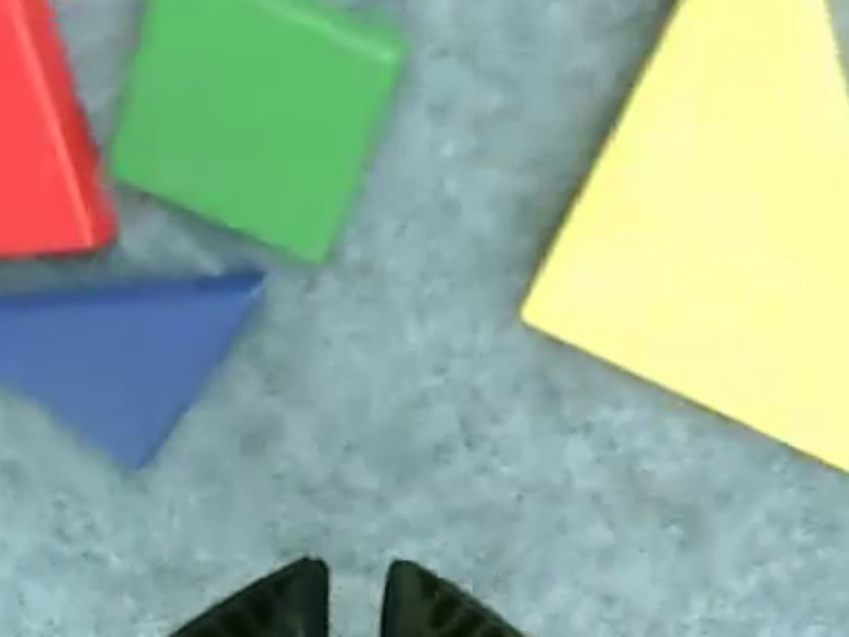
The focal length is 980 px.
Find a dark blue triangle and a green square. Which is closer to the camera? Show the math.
Dark blue triangle: at (117, 360), depth: about 16.7 cm
Green square: at (259, 90), depth: about 13.8 cm
Compare the depths: 13.8 < 16.7
Answer: green square
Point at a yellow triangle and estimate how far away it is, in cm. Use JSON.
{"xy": [714, 265], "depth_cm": 14.2}
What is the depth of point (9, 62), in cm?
14.5
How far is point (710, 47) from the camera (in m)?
0.128
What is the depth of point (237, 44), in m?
0.136
